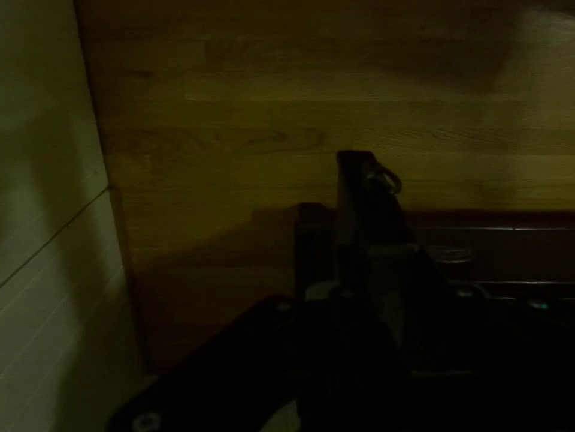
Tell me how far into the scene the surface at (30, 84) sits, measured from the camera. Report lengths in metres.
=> 0.709 m
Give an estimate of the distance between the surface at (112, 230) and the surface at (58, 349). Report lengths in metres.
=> 0.303 m
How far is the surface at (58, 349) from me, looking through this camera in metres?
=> 0.791 m
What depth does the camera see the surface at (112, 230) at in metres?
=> 1.016 m
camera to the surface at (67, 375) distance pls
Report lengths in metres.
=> 0.824 m
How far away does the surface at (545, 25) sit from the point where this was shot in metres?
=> 0.829 m
